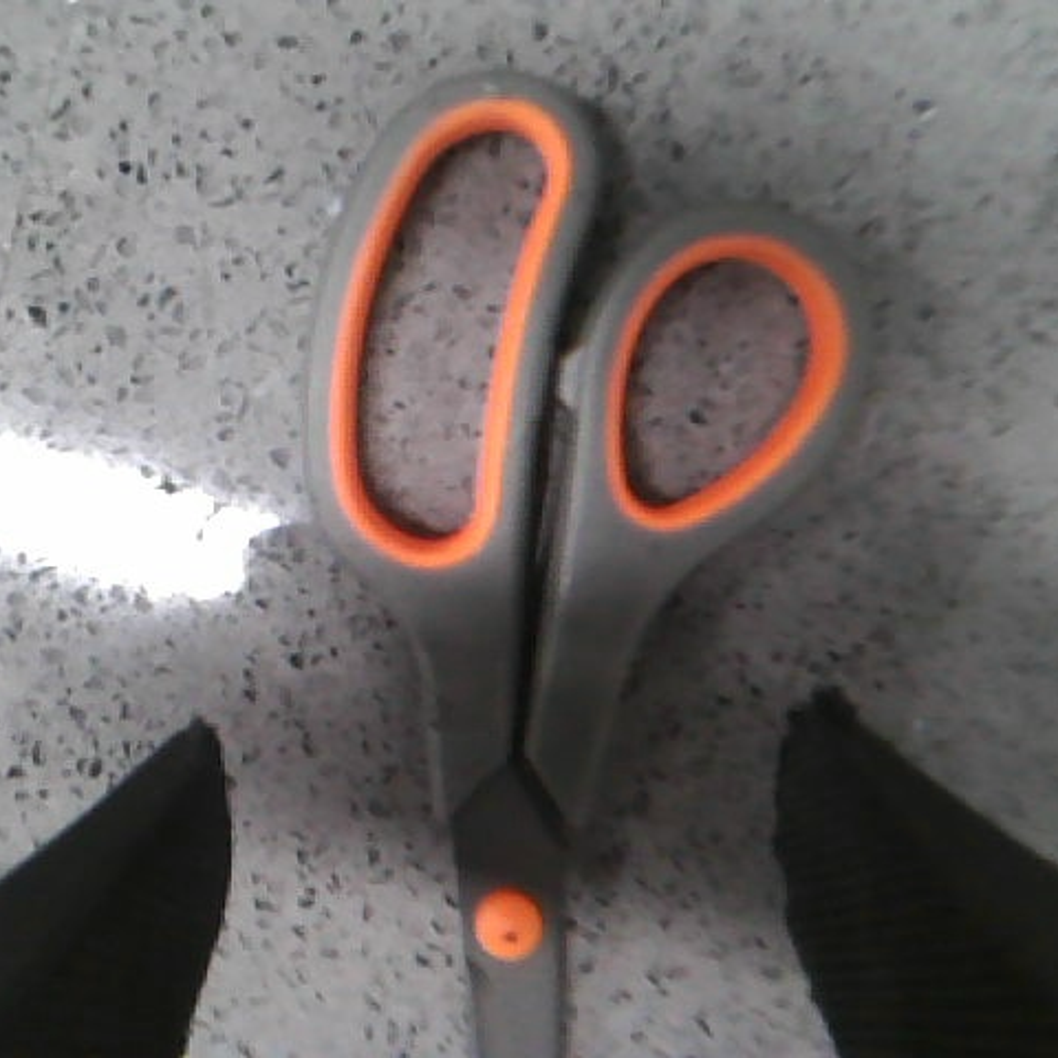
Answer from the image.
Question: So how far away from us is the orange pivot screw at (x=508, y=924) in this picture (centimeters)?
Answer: Somewhere near 16.1 cm.

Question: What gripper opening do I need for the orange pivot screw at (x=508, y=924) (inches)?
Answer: It's about 0.4 in across.

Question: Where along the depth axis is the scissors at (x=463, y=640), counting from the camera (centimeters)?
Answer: Approximately 15.9 cm.

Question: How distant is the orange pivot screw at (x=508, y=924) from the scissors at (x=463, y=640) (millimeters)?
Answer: Around 43 mm, point to point.

